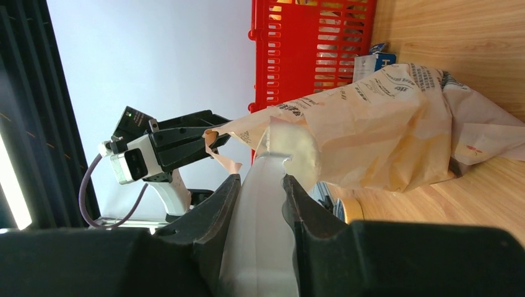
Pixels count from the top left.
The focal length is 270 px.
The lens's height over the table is 9 inches.
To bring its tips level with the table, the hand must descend 9 inches.
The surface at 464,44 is 0 inches above the table.
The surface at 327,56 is 4 inches above the table.
